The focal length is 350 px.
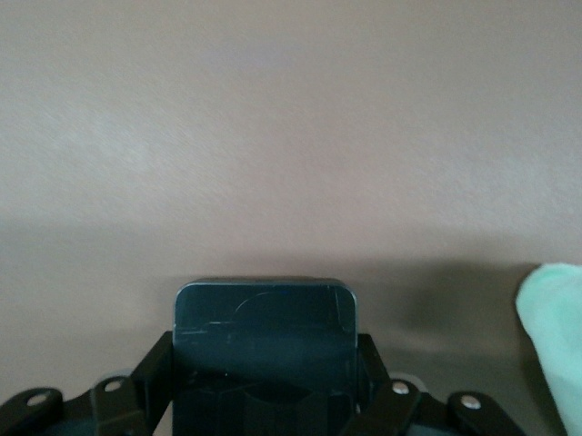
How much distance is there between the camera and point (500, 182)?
168mm

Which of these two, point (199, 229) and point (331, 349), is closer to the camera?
point (331, 349)

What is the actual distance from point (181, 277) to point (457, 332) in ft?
0.438

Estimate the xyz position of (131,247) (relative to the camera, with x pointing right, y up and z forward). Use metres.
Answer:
(-0.075, -0.013, 0.162)

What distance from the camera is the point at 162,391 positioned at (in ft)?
0.430

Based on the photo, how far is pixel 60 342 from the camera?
16.1 cm

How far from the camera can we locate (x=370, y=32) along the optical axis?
0.166m

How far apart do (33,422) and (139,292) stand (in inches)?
2.81

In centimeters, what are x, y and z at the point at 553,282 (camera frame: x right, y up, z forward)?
(11.6, -2.8, 15.5)

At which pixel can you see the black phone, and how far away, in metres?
(265,313), 0.143 metres

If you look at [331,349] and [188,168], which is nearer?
[331,349]

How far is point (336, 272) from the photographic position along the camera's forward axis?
165mm

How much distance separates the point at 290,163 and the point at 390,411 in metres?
0.108

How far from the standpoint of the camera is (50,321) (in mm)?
161

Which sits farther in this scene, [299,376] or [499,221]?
[499,221]

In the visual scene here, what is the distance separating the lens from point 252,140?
164 mm

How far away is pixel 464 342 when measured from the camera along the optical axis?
167 millimetres

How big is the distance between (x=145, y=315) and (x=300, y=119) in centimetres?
11.6
